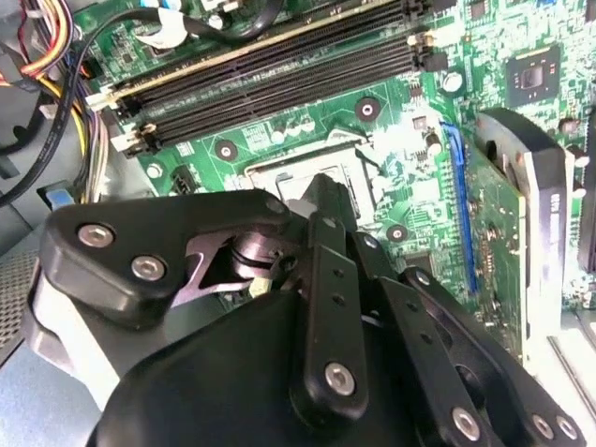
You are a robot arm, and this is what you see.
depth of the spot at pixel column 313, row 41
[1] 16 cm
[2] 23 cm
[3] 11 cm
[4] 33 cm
1
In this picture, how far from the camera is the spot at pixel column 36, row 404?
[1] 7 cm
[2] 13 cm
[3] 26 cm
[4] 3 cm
2
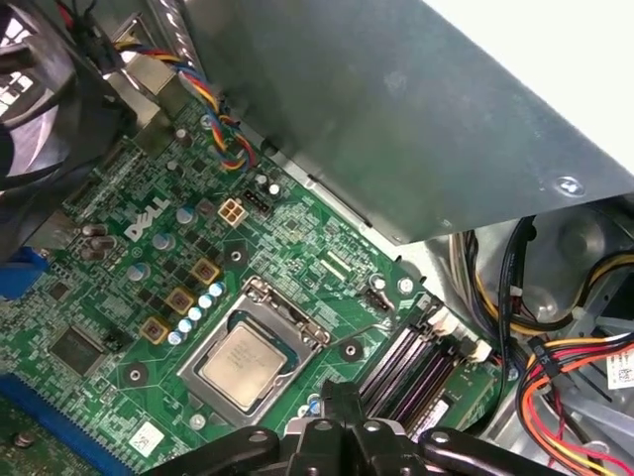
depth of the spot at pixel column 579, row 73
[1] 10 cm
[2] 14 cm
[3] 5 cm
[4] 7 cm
4
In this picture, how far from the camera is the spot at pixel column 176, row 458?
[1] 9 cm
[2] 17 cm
1
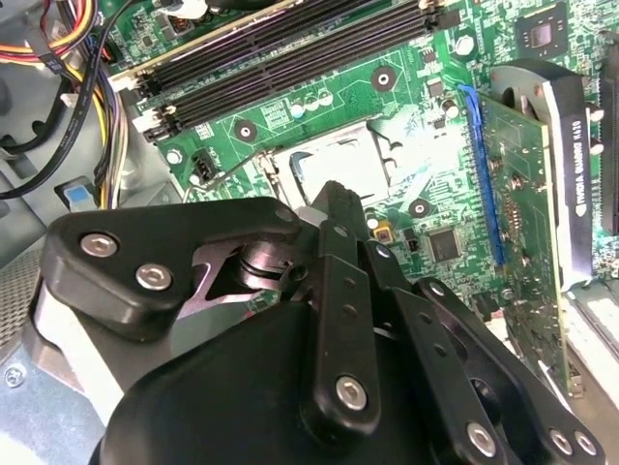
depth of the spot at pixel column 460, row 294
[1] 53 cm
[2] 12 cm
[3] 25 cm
3
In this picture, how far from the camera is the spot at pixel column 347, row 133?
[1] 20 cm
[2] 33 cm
1
